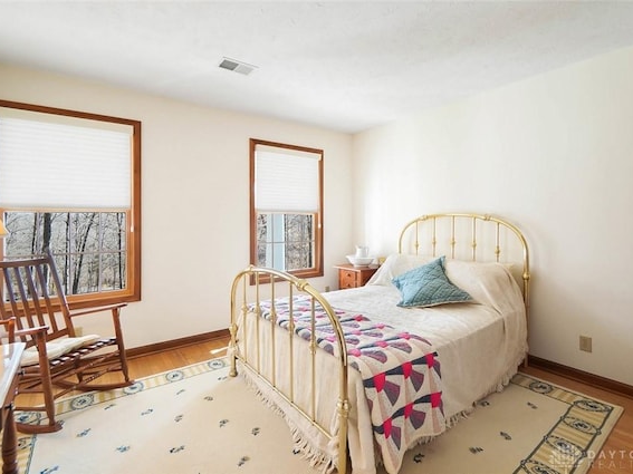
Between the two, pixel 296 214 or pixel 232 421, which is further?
pixel 296 214

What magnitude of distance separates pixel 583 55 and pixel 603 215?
120cm

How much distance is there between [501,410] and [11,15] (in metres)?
3.90

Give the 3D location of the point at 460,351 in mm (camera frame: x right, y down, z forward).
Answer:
(877, 700, 2021)

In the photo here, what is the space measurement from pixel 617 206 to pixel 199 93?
356 cm

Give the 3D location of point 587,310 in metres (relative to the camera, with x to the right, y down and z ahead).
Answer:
(2.10, 0.57, 2.57)

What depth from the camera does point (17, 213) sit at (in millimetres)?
2698

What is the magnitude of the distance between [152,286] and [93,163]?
121cm

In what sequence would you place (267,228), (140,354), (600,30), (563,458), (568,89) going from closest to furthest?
(563,458)
(600,30)
(568,89)
(140,354)
(267,228)

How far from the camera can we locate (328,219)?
14.6ft

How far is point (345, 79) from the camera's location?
9.37ft

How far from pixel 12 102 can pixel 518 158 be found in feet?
13.7

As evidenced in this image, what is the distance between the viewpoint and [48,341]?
240cm

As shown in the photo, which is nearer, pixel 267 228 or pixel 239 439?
pixel 239 439

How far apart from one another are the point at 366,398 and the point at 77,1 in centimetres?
259

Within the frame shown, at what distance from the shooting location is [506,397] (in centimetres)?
234

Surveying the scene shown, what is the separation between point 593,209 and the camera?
2516 millimetres

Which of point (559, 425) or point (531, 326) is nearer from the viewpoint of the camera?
point (559, 425)

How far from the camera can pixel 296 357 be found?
6.47 ft

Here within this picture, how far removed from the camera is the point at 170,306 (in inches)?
129

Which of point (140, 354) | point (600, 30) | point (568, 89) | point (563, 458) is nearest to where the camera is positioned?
point (563, 458)

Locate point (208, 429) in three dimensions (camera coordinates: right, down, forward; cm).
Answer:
(-65, 117, 200)

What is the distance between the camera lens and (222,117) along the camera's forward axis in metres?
3.59
